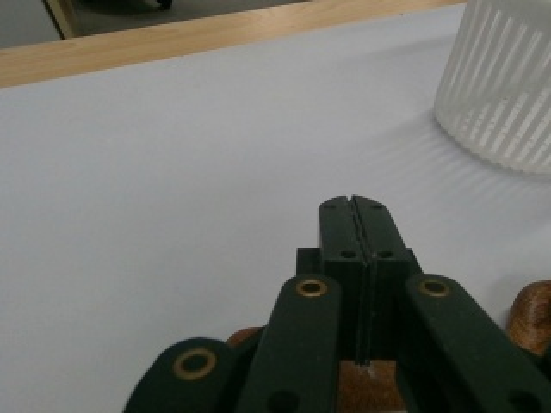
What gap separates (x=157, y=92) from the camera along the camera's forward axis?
0.843ft

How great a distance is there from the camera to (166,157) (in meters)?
0.217

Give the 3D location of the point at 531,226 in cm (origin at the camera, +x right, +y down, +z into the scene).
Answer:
(13.4, 1.0, 18.3)

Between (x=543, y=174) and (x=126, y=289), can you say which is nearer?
(x=126, y=289)

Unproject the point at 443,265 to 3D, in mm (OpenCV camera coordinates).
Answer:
(79, 28, 170)

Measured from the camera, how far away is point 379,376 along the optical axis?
0.113 m

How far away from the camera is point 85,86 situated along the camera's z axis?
0.852 feet

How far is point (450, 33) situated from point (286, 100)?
17.7 cm

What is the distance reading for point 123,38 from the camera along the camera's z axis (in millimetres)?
350

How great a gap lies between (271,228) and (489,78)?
0.441ft

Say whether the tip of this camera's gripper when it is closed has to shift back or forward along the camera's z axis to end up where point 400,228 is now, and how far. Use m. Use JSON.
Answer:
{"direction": "forward", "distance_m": 0.072}

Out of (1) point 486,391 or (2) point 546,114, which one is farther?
(2) point 546,114

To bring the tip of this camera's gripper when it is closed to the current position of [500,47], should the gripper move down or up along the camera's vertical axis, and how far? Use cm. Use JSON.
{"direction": "up", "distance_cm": 8.4}

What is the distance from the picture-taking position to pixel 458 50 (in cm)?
19.5

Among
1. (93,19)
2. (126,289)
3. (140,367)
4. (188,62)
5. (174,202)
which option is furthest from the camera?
(93,19)

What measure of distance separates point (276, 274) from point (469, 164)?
0.439 ft

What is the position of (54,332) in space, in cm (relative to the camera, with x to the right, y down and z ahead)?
(-8.7, 5.0, 15.5)

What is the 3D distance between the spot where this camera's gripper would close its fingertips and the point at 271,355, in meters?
0.063

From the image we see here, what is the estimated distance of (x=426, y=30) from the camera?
31.5cm

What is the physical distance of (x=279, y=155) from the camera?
0.217 m

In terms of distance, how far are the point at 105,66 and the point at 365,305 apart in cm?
31.9

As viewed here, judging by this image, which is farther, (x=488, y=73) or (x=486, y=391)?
(x=488, y=73)

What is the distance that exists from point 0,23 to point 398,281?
4.446 feet

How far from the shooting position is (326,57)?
0.937ft

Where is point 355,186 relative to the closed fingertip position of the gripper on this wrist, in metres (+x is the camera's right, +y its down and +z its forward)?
(0.024, -0.018, 0.090)

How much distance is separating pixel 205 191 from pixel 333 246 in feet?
0.431

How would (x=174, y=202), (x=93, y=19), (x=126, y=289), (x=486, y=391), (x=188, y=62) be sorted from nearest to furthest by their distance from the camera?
1. (x=486, y=391)
2. (x=126, y=289)
3. (x=174, y=202)
4. (x=188, y=62)
5. (x=93, y=19)
